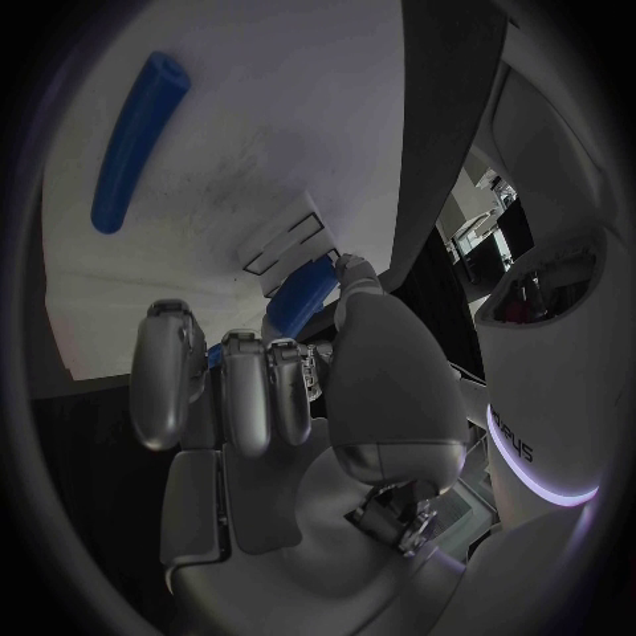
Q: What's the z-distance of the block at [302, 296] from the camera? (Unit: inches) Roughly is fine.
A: 5 in
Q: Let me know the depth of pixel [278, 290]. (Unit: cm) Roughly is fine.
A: 13 cm
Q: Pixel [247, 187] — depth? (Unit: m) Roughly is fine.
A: 0.07 m
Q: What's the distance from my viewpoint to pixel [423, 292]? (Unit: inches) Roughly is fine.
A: 48 in
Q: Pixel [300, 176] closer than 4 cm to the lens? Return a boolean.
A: False
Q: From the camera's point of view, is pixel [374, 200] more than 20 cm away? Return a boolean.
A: False
